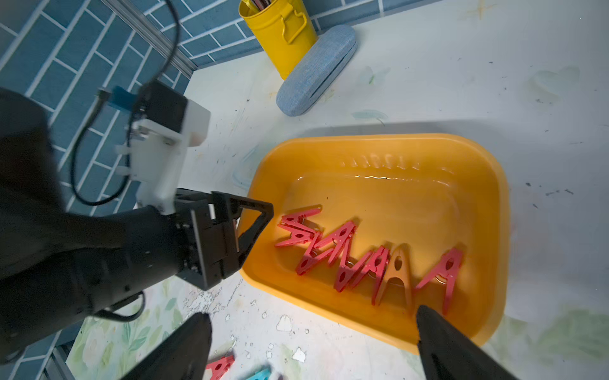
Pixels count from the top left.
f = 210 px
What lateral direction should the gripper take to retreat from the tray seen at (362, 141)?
left

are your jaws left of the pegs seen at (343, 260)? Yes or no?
yes

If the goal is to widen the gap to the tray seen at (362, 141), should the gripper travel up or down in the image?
down

